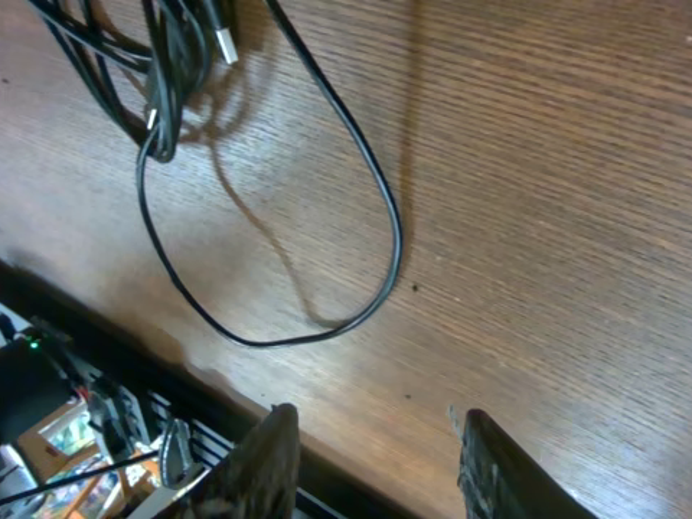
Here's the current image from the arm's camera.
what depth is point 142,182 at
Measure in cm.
24.4 cm
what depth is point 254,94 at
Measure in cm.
18.4 cm
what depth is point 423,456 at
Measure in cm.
23.7 cm
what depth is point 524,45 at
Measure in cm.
12.4 cm
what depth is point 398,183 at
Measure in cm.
16.8 cm
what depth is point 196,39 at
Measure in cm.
18.0 cm
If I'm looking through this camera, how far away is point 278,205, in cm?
20.6 cm
